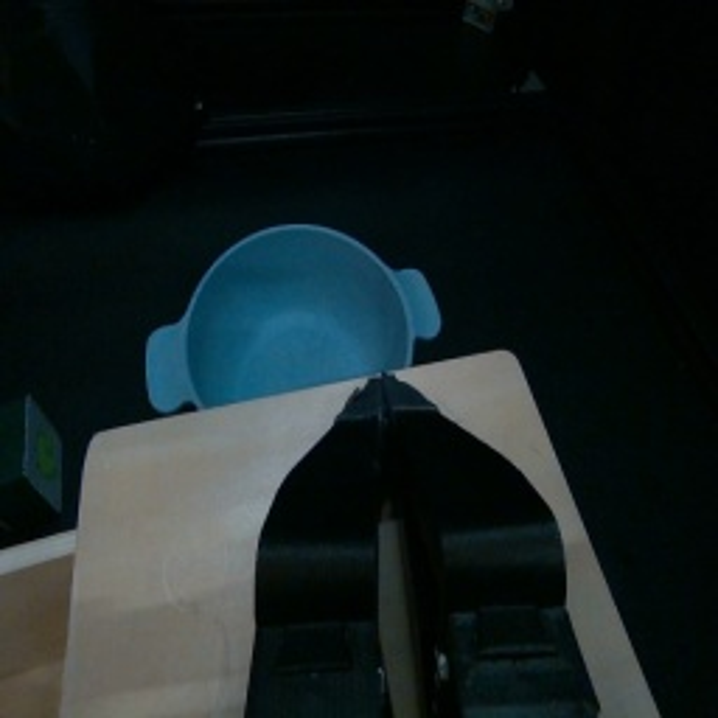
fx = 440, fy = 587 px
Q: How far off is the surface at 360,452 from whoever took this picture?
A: approximately 9.6 centimeters
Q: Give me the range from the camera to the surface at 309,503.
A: approximately 7.8 centimeters
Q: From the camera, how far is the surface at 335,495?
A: approximately 8.0 centimeters
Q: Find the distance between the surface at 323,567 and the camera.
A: approximately 7.0 centimeters
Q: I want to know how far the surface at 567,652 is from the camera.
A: approximately 6.4 centimeters
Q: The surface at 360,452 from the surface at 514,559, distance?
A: approximately 3.7 centimeters
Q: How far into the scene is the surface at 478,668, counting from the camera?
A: approximately 6.4 centimeters
